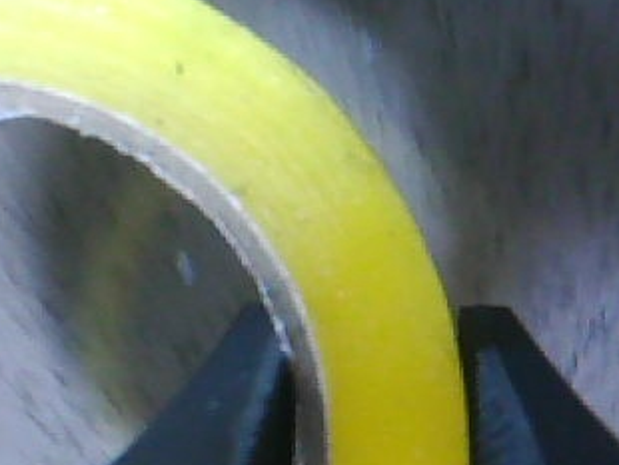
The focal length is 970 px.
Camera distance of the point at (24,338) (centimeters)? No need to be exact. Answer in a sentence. The distance between the lens and the point at (24,338) is 20 cm.
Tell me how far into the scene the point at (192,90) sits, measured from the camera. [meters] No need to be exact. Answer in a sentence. Looking through the camera, the point at (192,90) is about 0.10 m away.
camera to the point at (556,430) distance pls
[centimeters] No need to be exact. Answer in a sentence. Seen from the camera, the point at (556,430) lies at a depth of 9 cm.
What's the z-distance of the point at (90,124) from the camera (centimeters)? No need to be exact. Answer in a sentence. The point at (90,124) sits 10 cm from the camera.
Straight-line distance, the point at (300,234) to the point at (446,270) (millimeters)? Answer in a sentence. A straight line from the point at (300,234) to the point at (446,270) would be 88 mm long.
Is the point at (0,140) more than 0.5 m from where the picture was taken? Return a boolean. false
